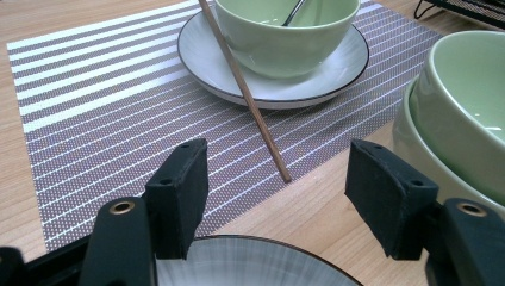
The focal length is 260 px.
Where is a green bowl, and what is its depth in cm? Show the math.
Pixel: (279, 50)
Opposite edges: (225, 39), (342, 39)
Span in pixels = 342 − 225 = 117 px
Actual span ≈ 9.4 cm
Depth = focal length × actual span / span in pixels = 260 × 9.4 / 117 = 20.9 cm
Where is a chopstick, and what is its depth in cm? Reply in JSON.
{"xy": [225, 49], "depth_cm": 22.0}
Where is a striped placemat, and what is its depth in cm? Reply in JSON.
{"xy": [114, 103], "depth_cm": 22.9}
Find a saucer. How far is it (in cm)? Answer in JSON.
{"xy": [300, 92], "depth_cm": 23.6}
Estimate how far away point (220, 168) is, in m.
0.191
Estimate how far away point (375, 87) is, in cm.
25.7
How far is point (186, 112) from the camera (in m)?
0.225
